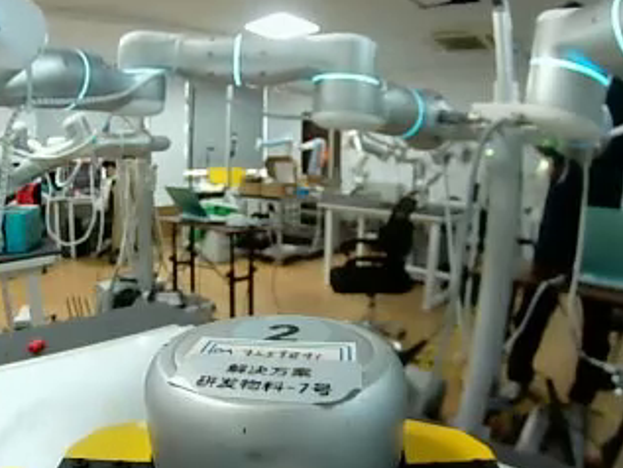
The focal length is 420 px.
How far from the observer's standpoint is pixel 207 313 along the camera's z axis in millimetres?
2233

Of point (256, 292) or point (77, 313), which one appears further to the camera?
point (256, 292)

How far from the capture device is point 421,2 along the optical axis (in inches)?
127.04

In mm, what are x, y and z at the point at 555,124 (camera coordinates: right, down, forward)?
(340, -152, 494)

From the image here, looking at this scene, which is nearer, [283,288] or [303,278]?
[283,288]

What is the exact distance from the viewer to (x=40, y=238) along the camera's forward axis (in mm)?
1494

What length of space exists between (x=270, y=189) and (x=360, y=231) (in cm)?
105.7

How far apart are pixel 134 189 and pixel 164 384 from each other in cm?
239.9

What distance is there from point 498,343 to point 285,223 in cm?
405.4

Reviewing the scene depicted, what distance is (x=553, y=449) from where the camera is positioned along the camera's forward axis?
875 mm

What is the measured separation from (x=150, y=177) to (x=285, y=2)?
226.2cm

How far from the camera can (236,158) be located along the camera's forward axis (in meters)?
5.128

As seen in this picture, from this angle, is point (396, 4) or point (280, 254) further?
point (280, 254)

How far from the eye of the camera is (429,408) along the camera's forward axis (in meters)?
1.289

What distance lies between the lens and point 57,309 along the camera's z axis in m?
2.613

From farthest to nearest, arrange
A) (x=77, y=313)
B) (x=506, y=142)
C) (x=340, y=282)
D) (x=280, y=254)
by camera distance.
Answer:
(x=280, y=254) > (x=77, y=313) > (x=340, y=282) > (x=506, y=142)

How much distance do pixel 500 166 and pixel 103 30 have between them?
431.5 cm

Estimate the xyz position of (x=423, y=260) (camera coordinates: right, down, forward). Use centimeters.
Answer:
(102.5, 23.9, 371.1)

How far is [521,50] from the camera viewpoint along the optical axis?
390.4cm

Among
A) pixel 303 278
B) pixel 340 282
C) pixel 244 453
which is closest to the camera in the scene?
pixel 244 453

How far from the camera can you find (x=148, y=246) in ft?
7.515

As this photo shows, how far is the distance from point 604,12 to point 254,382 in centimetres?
57.0

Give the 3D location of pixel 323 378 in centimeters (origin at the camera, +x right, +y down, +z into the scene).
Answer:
(0.2, 2.5, 6.9)
